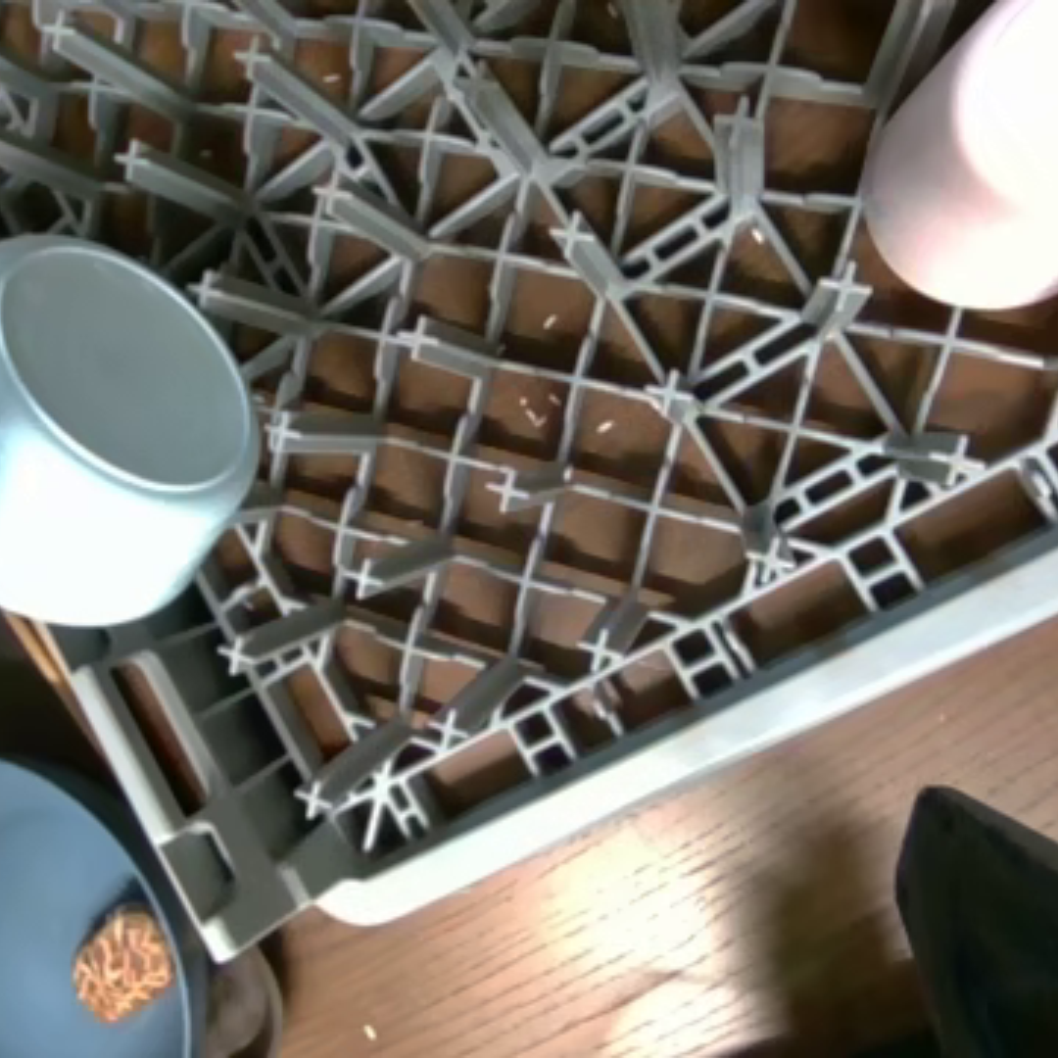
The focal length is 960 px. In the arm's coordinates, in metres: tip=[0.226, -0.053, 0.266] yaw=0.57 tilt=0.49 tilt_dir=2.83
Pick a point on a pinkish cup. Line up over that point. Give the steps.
Pinkish cup: at (1027, 133)
Going straight down, the gripper lands at: (652, 581)
Offset right in the image ≈ 0.091 m
Offset up in the image ≈ 0.120 m
Image right, in the arm's axes = (cos(yaw), sin(yaw)) = (cos(0.57), sin(0.57)) = (0.842, 0.540)
Image up, in the arm's axes = (-sin(yaw), cos(yaw)) = (-0.540, 0.842)
Move = offset right * image right + offset up * image up = 0.091 * (0.842, 0.540) + 0.120 * (-0.540, 0.842) = (0.012, 0.150) m
Goal = tip + move = (0.226, -0.053) + (0.012, 0.150) = (0.238, 0.097) m
Length of the move = sqrt(0.012^2 + 0.150^2) = 0.150 m
Lined up to begin with (within 0.02 m)? 0.150 >= 0.02, so no
